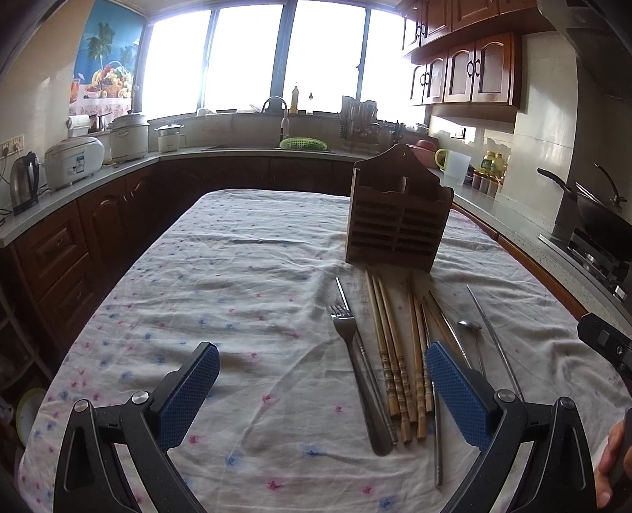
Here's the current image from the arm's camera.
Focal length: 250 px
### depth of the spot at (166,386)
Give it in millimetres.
From where the picture was taken, the spot at (166,386) is about 67 millimetres away.

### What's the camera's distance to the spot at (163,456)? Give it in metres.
The estimated depth of the spot at (163,456) from the camera is 0.039 metres.

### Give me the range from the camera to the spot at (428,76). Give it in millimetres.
The z-distance from the camera to the spot at (428,76) is 1537 millimetres.

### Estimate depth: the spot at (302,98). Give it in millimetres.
Relative to the camera, the spot at (302,98) sits at a depth of 1943 millimetres.

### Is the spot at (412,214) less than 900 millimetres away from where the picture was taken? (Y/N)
Y

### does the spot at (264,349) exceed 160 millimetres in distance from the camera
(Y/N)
Y

